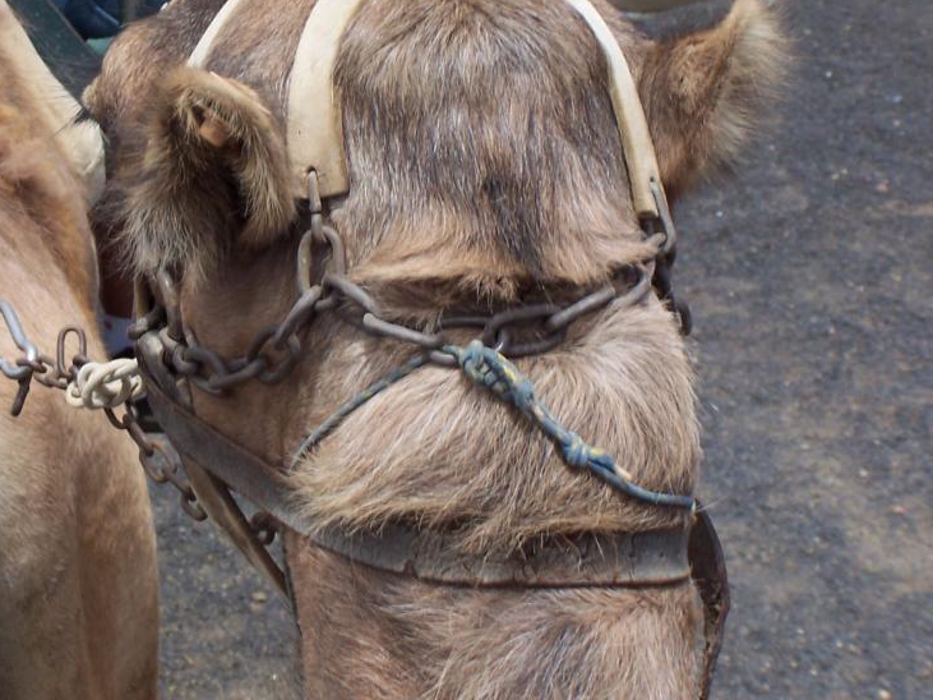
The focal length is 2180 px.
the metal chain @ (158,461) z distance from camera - 185.9 centimeters
